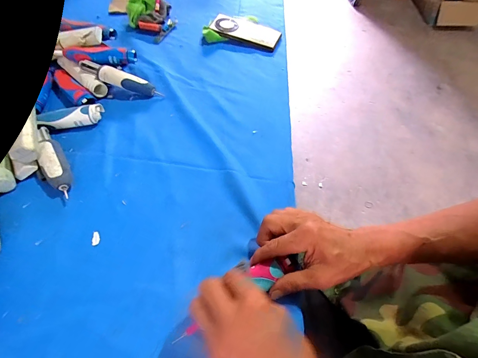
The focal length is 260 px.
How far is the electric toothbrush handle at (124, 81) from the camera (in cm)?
49.7
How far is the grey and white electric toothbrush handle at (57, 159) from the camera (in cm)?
41.6
